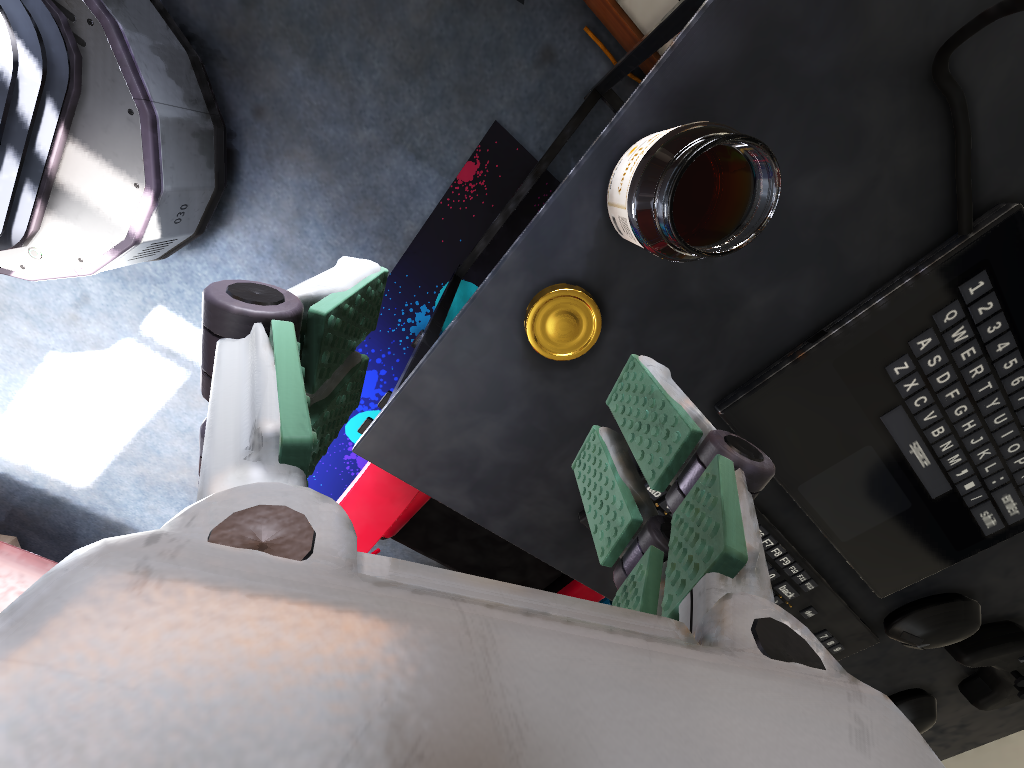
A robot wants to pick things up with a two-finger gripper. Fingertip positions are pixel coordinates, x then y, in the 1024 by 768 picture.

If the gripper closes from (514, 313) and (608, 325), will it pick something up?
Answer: Yes

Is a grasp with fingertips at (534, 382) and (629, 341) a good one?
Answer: No

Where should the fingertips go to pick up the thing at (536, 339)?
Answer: [[515, 341], [609, 300]]

